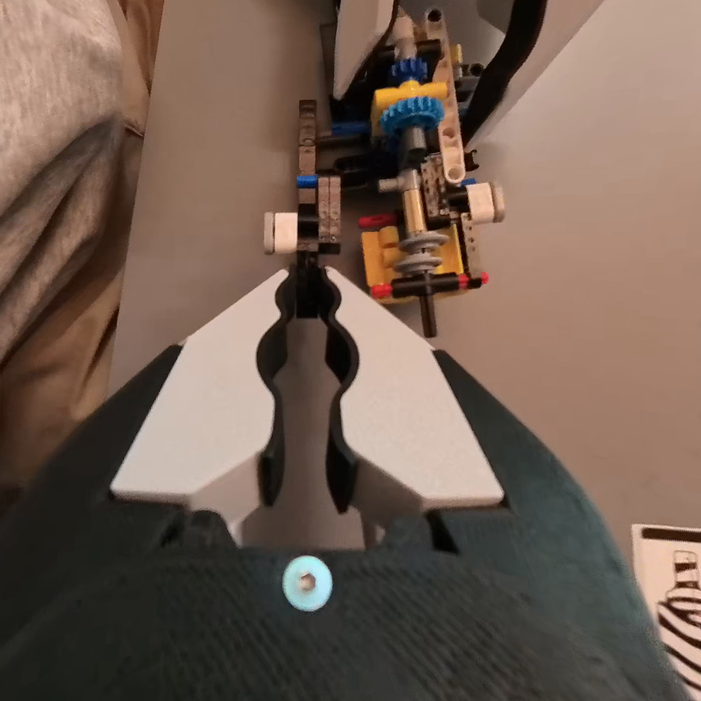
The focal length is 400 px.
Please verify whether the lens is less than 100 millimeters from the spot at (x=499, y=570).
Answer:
yes
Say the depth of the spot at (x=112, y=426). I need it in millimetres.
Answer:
Depth: 73 millimeters.
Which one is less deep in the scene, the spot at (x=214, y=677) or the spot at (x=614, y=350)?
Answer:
the spot at (x=214, y=677)
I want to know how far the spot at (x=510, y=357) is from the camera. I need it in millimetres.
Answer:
That's 188 millimeters.
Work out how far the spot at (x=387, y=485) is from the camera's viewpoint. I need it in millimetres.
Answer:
Approximately 71 millimeters.
